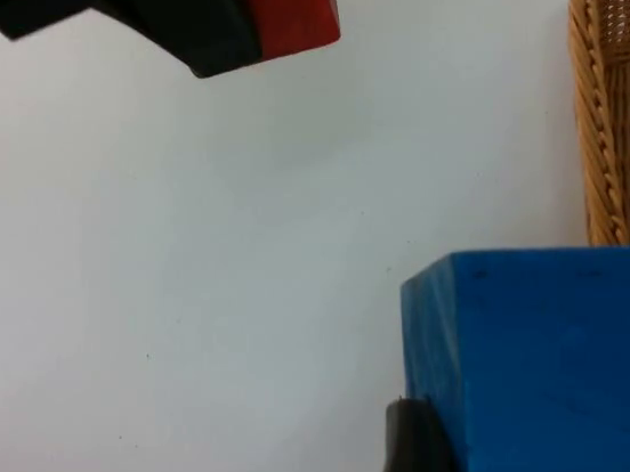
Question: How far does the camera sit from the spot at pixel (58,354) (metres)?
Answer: I'd say 0.350 metres.

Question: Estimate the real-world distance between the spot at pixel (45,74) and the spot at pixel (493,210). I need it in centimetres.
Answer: Around 27.7 centimetres, point to point.

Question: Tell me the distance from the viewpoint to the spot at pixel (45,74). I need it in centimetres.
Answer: 42.4 centimetres.

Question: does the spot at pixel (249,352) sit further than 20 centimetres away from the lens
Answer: Yep

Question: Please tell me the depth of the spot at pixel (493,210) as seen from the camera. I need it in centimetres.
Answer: It's about 40.1 centimetres away.

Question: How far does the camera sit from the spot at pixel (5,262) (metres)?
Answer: I'd estimate 0.369 metres.

